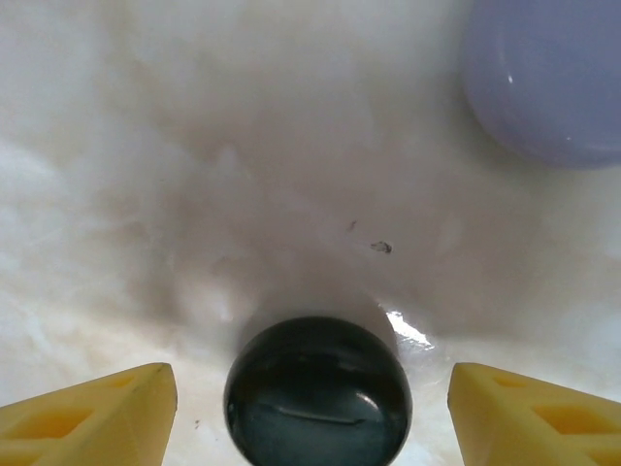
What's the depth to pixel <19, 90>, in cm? 9.0 cm
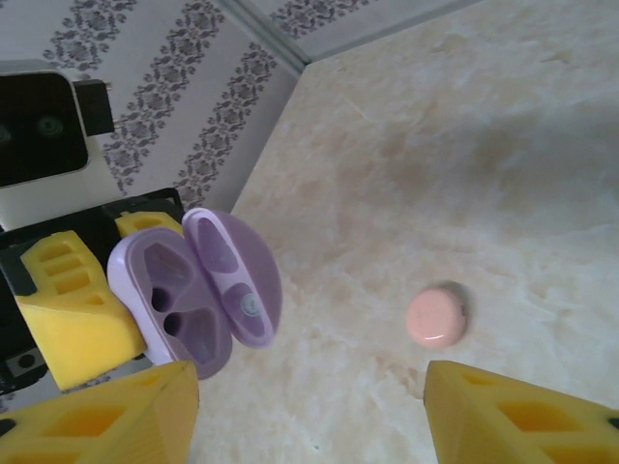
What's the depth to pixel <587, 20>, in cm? 33.5 cm
